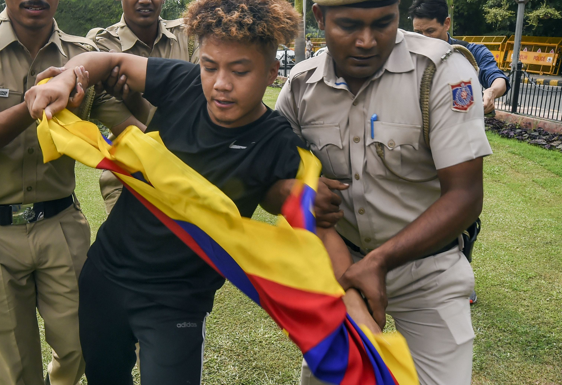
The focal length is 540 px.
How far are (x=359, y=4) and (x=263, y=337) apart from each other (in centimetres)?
270

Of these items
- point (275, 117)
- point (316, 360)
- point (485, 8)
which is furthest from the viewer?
point (485, 8)

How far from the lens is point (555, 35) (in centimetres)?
2913

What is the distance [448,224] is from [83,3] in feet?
52.2

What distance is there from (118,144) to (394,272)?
4.35 ft

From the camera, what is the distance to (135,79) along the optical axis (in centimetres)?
238

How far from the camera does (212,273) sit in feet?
7.52

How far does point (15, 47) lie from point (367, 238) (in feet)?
6.38

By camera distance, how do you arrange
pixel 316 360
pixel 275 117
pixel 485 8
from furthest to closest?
pixel 485 8 > pixel 275 117 > pixel 316 360

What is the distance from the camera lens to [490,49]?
2983 cm

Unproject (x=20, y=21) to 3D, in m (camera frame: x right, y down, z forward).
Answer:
(-1.27, -0.83, 2.45)

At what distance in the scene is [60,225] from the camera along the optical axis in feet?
8.82

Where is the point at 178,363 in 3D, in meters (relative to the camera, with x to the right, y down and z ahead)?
(-0.40, 0.66, 2.10)

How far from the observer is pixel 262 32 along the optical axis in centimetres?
206

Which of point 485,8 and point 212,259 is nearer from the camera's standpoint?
point 212,259

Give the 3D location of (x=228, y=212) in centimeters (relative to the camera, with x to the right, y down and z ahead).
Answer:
(-20, 8, 205)

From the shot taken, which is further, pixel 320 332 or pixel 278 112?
pixel 278 112

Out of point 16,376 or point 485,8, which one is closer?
point 16,376

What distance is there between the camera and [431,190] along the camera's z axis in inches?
98.4

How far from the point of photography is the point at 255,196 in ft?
7.33

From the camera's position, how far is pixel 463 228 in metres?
2.25

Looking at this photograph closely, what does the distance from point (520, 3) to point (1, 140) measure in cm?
1532

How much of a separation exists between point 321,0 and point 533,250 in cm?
462
